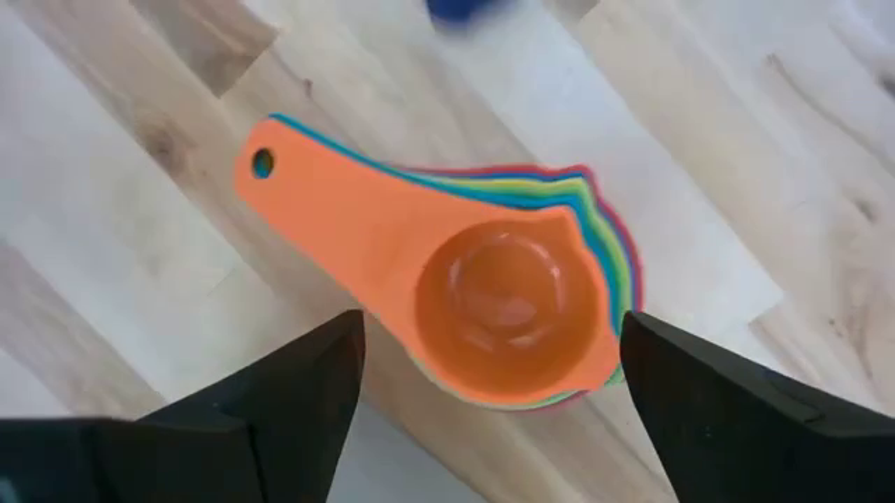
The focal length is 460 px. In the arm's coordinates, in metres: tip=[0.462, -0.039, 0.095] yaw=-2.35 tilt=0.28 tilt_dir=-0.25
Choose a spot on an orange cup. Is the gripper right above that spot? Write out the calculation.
Orange cup: at (473, 273)
Going straight down, the gripper lands at: (503, 297)
Offset right in the image ~ -0.010 m
Offset up in the image ~ 0.009 m
Image right, in the arm's axes = (cos(yaw), sin(yaw)) = (cos(-2.35), sin(-2.35)) = (-0.703, -0.711)
Image up, in the arm's axes = (-sin(yaw), cos(yaw)) = (0.711, -0.703)
Move = offset right * image right + offset up * image up = -0.010 * (-0.703, -0.711) + 0.009 * (0.711, -0.703) = (0.013, 0.001) m
New position = tip + move = (0.462, -0.039) + (0.013, 0.001) = (0.475, -0.038) m
Distance to move = sqrt(0.013**2 + 0.001**2) = 0.013 m
Lined up (within 0.02 m)? 0.013 < 0.02, so yes
